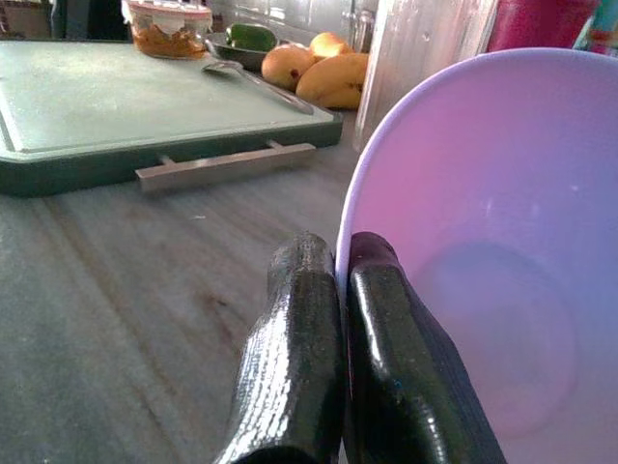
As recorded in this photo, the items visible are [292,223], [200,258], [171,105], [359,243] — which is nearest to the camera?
[359,243]

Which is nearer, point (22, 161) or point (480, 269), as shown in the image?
point (480, 269)

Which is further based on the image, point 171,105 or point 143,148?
point 171,105

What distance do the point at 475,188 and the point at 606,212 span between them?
4.4 cm

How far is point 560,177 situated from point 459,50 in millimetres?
167

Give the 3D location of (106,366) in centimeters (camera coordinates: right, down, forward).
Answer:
(-7.4, 5.3, 14.4)

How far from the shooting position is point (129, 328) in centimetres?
15.9

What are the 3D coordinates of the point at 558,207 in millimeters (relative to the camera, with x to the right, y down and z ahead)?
(88, -6, 136)

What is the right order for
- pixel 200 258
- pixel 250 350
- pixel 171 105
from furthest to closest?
pixel 171 105 → pixel 200 258 → pixel 250 350

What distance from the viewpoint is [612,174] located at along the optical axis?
0.125 meters

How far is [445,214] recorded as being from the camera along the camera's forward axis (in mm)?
135

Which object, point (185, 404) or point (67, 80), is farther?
point (67, 80)

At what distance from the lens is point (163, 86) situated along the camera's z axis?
39.0 cm

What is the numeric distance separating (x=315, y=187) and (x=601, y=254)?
0.603ft

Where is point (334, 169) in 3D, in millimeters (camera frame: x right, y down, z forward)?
(21, -44, 315)

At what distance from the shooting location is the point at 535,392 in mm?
131

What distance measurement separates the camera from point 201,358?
15.2cm

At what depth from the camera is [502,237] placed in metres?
0.142

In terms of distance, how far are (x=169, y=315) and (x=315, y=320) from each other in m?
0.124

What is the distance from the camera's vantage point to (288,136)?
1.092 feet

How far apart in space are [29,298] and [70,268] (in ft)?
0.073

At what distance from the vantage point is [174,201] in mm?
244

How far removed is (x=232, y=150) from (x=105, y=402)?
20.8 cm
